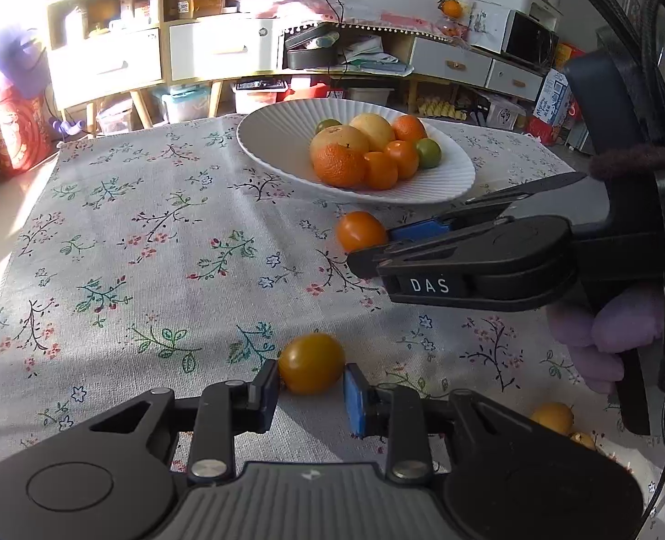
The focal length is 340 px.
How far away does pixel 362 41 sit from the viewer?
1124 mm

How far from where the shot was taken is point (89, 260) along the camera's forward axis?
191 mm

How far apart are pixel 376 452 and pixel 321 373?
0.048 m

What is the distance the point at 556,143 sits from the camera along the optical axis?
1.693m

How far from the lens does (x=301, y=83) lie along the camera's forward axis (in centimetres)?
113.3

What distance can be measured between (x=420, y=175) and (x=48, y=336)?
0.311 meters

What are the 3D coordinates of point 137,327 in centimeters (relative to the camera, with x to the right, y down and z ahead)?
(-10.5, 3.0, 16.1)

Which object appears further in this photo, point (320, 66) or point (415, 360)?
point (320, 66)

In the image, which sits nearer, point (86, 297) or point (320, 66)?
point (86, 297)

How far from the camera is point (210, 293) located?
0.615ft

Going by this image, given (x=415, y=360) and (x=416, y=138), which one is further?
(x=416, y=138)

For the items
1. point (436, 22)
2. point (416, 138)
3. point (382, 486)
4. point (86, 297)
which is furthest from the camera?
point (436, 22)

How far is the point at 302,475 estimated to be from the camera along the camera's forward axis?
0.057 m

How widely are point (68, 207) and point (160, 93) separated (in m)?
1.048

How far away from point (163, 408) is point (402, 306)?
15.7 cm

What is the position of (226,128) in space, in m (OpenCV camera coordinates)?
(-0.111, -0.154, 0.334)

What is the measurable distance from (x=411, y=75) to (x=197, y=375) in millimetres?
1433

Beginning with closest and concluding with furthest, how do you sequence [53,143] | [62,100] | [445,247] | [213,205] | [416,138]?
1. [445,247]
2. [213,205]
3. [416,138]
4. [62,100]
5. [53,143]

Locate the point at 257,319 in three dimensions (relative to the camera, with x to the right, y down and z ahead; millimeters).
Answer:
(-40, 26, 179)

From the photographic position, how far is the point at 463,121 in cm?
151.8

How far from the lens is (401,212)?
27.5 centimetres

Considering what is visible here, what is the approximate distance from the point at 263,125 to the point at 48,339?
25.2 centimetres

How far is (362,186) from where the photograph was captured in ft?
0.869
